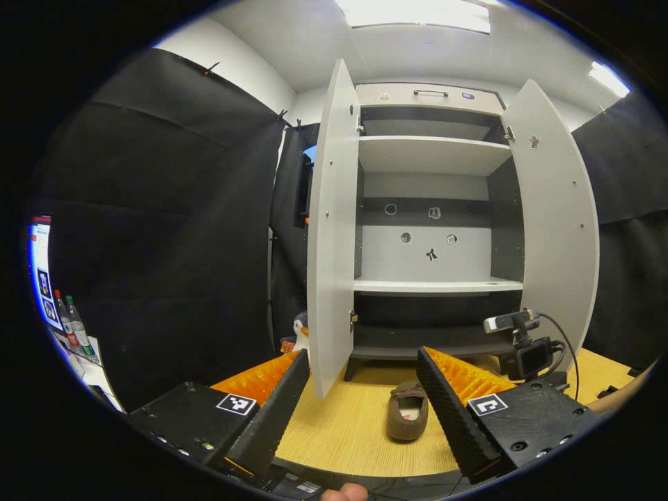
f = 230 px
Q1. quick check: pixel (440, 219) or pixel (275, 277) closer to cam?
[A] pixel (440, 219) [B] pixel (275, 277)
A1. [A]

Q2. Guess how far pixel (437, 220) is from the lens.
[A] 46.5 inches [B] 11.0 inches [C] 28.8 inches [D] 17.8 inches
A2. [C]

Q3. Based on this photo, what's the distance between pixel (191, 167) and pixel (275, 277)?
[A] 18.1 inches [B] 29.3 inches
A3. [B]

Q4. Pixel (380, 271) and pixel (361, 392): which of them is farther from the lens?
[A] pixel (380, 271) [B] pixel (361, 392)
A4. [A]

